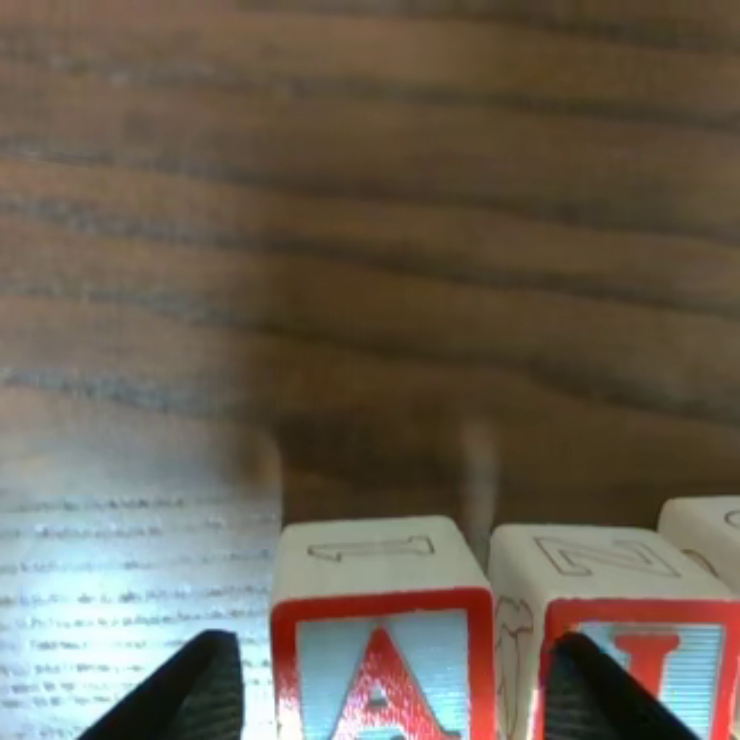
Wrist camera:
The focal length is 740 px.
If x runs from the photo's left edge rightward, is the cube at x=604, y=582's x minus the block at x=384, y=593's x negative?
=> No.
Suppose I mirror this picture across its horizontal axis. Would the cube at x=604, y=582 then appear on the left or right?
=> Right.
